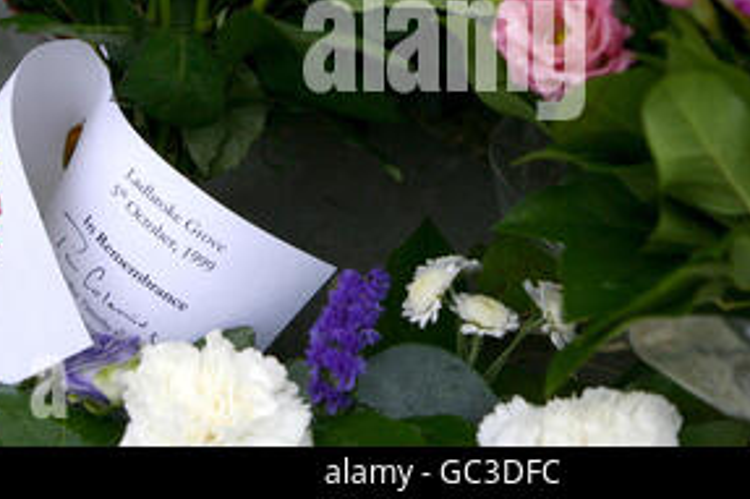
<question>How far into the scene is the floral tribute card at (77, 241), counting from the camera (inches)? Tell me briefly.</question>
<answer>27.2 in or so.</answer>
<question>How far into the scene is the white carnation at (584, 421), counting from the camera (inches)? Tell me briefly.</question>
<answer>23.4 in or so.</answer>
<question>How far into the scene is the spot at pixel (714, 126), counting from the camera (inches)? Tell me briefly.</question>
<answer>21.0 in or so.</answer>
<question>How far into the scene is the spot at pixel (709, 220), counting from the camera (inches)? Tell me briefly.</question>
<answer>22.4 in or so.</answer>
